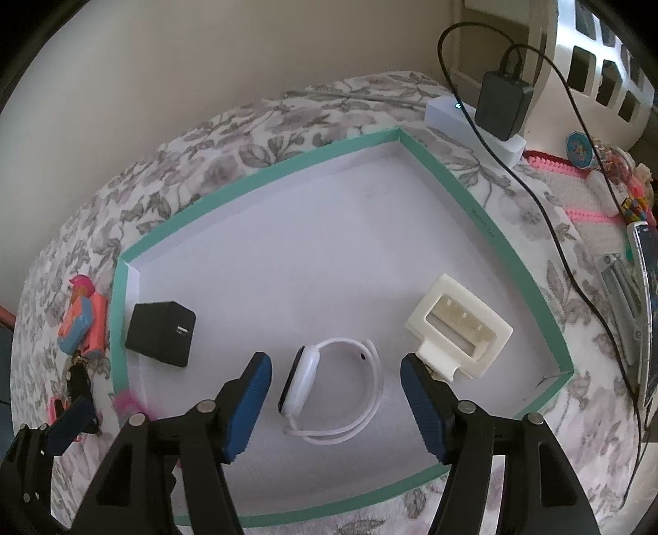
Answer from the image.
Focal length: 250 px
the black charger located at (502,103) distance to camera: 0.141 meters
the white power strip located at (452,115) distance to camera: 0.198 meters
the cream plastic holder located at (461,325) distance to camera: 0.121 meters
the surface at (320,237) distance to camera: 0.182 meters
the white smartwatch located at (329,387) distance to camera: 0.140 meters
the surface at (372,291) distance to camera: 0.160 meters
